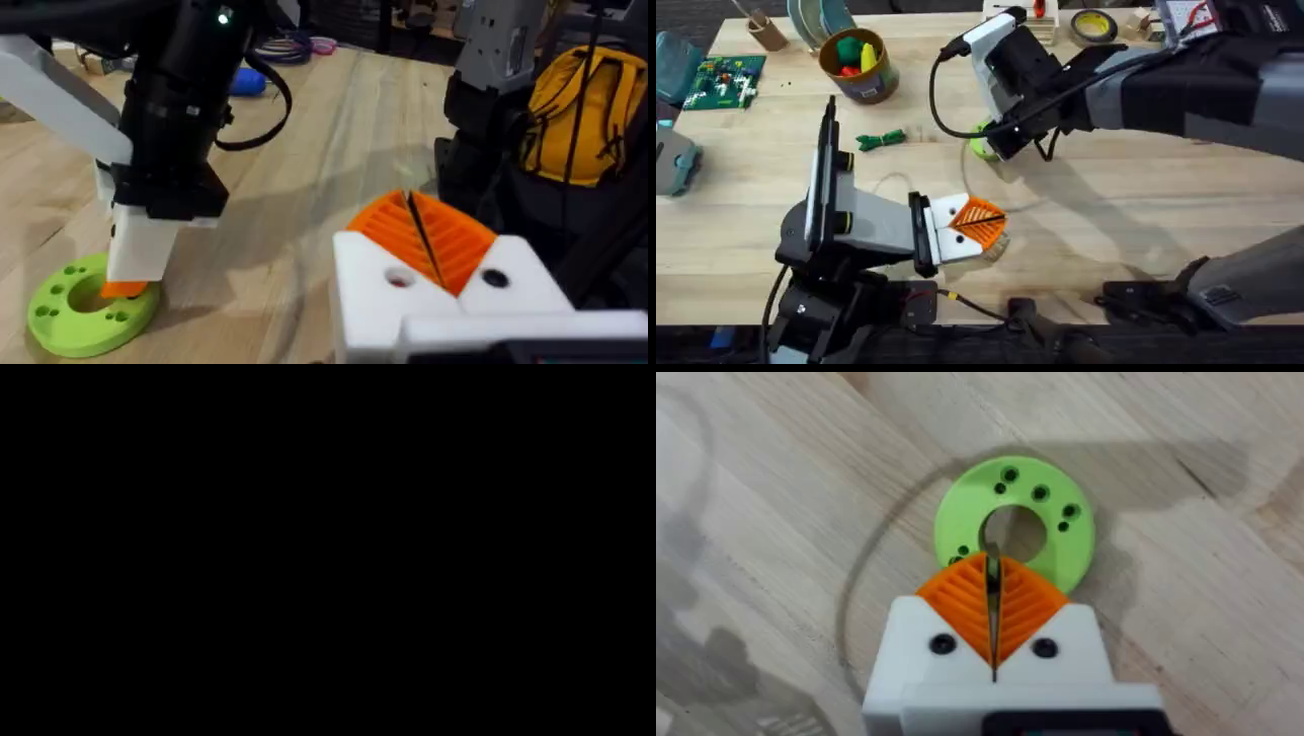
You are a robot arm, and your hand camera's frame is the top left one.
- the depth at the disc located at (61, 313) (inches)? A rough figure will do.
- 11 in
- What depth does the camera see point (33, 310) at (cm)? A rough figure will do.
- 27 cm
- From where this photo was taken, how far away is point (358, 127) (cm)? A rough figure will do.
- 60 cm
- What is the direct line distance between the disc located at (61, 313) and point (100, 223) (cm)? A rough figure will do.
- 12 cm
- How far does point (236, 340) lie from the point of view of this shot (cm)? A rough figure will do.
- 29 cm
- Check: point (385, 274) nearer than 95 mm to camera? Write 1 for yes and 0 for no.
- 0
